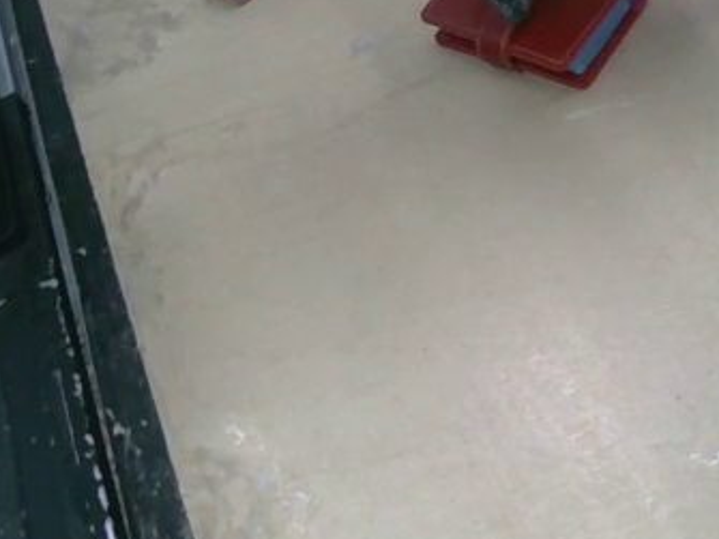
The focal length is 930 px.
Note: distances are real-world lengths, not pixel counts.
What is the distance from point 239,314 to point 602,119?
213 mm

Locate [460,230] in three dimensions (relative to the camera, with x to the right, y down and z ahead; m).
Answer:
(0.052, -0.019, 0.478)

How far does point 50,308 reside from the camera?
1.840 feet

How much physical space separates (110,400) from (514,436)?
0.22 metres

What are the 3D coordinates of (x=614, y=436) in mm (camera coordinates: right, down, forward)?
(109, 71, 385)

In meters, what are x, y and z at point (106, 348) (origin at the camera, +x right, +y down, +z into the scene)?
(-0.131, 0.044, 0.534)

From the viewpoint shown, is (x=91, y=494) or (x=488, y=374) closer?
(x=488, y=374)

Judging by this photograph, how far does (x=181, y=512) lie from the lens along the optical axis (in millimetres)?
459

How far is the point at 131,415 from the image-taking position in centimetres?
50.3

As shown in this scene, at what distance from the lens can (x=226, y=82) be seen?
60.8 cm

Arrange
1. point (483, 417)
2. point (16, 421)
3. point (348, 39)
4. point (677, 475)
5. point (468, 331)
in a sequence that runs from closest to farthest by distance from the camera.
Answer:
point (677, 475) → point (483, 417) → point (468, 331) → point (16, 421) → point (348, 39)

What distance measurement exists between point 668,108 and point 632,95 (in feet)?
0.07

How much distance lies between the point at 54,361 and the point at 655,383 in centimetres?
32.2

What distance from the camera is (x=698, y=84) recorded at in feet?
1.53

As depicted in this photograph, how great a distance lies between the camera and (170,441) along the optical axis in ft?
1.58

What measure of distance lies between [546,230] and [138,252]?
236 mm

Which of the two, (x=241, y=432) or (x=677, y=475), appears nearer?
(x=677, y=475)

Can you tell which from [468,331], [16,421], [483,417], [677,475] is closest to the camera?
[677,475]

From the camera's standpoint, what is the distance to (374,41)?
57.7 centimetres

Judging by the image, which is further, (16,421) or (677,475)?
(16,421)

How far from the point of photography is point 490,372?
427 millimetres

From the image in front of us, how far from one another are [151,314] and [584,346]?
24.1cm

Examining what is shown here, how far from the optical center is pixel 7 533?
1.593ft
